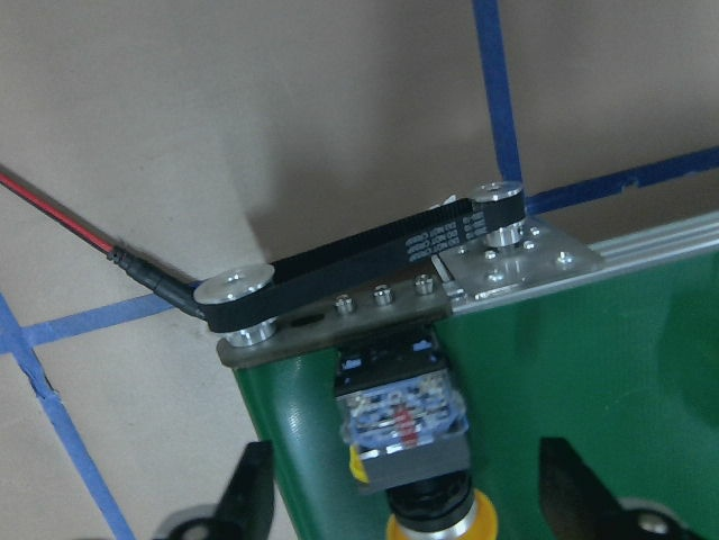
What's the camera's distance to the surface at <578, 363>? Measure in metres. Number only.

0.187

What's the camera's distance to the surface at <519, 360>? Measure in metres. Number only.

0.184

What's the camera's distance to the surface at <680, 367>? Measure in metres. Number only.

0.192

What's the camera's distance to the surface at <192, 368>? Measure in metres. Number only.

0.254

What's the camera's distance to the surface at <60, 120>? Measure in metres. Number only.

0.211

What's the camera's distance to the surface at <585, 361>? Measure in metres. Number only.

0.187

